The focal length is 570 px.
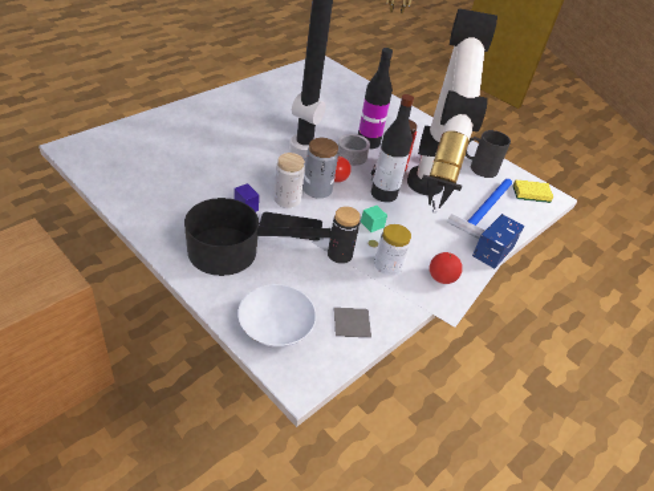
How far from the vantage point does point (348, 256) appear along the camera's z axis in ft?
4.471

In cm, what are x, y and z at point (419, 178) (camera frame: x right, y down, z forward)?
(26.2, -18.9, 161.6)

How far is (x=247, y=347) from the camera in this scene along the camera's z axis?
117.0cm

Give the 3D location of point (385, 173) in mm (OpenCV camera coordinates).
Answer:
(154, -191, 1513)

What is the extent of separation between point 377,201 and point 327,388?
62.2 centimetres

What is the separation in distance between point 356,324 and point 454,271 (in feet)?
0.886

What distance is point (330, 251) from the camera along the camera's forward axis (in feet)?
4.473

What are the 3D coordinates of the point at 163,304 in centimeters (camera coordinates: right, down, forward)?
(-67.0, 24.3, 230.2)

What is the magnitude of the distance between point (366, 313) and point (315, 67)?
2.222 feet

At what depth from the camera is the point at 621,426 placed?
2.162 m

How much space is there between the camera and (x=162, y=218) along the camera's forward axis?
1.419m

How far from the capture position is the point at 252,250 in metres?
1.311

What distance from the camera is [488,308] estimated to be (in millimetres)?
2514

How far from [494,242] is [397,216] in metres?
0.268

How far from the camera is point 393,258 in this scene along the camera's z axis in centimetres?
132.4

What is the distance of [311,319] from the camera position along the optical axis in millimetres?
1209
